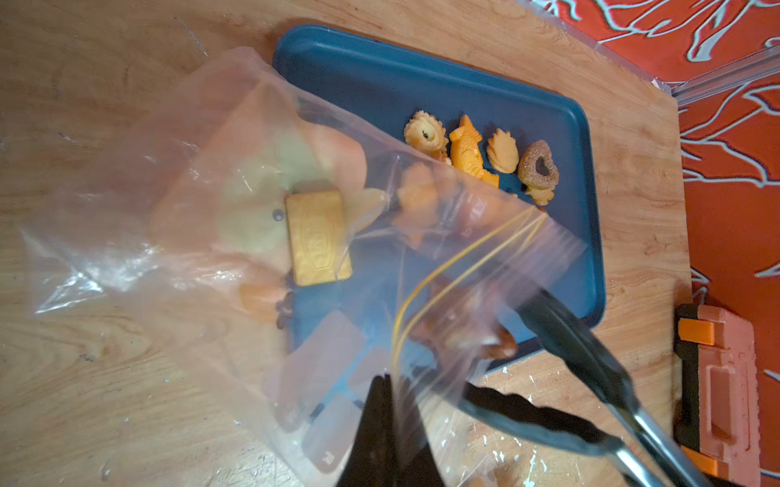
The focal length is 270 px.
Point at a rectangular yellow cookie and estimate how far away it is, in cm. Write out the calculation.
Pixel: (319, 235)
Opposite edges: (289, 241), (346, 234)
Span in the image = sqrt((346 - 289)^2 + (241 - 234)^2) = 57 px
Physical span: about 3.9 cm
Distance = focal length * physical span / span in the image = 270 * 3.9 / 57 = 18.5 cm
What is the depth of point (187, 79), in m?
0.168
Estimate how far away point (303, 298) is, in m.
0.190
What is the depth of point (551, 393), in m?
0.310
